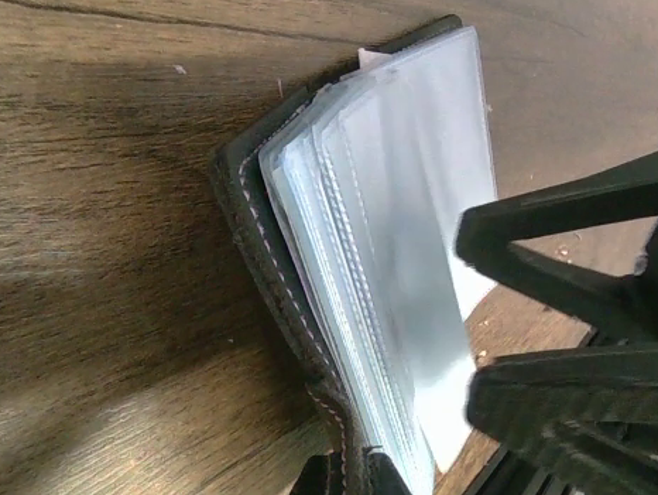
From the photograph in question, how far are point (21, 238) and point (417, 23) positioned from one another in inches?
5.64

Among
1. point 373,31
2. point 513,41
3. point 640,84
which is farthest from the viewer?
point 640,84

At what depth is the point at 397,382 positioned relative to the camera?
0.123 meters

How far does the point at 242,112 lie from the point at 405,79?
0.054 m

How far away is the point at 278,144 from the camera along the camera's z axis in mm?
95

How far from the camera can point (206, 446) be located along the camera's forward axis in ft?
0.396

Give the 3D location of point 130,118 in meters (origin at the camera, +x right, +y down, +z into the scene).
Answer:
(-0.037, -0.024, 0.106)

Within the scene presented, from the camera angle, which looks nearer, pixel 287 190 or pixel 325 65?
pixel 287 190

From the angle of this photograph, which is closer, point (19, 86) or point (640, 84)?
point (19, 86)

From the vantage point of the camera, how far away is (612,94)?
400 mm

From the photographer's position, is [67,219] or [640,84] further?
[640,84]

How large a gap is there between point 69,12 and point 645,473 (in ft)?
0.447

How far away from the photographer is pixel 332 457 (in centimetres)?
8.6

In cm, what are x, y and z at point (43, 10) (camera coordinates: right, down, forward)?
(-4.7, -3.9, 9.4)

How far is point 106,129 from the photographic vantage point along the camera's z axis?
10.3cm

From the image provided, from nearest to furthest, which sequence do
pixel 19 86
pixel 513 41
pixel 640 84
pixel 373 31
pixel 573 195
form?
1. pixel 19 86
2. pixel 573 195
3. pixel 373 31
4. pixel 513 41
5. pixel 640 84

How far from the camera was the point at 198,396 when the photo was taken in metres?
0.119

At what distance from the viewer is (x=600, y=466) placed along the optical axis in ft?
0.333

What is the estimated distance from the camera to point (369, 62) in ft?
0.517

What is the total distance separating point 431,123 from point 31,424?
13.5 centimetres

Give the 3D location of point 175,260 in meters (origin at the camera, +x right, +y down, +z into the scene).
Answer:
(-0.031, 0.003, 0.114)

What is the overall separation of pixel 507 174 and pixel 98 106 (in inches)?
7.61

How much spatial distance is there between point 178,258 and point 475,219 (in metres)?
0.076
